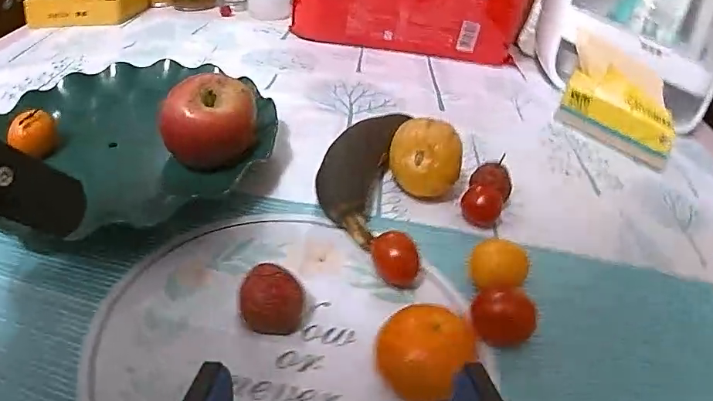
Which sideways nudge to the red apple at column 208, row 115 is the risky one with the small yellow fruit at column 427, row 150 nearby, right or left from the camera's view?
A) left
B) right
Answer:
B
For someone behind the camera facing the same way, is the red apple on their left-hand side?
A) no
B) yes
Answer:
B
